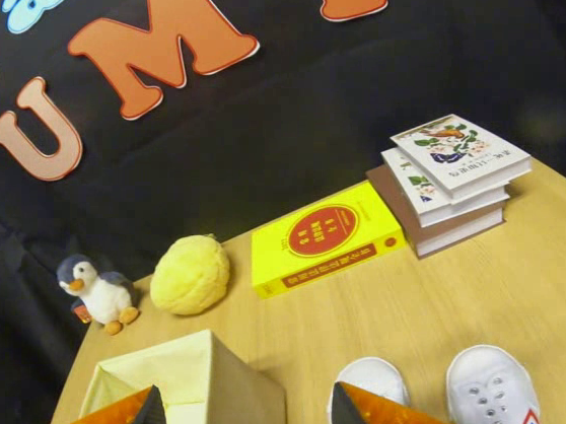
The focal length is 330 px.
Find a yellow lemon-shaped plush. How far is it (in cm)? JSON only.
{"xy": [194, 269], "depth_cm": 57.8}
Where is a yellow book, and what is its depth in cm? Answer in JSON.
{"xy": [342, 230], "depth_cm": 52.9}
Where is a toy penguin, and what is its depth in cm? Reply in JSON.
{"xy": [103, 289], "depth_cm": 70.5}
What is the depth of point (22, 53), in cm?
54.5
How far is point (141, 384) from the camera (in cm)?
39.6
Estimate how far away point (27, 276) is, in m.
0.951
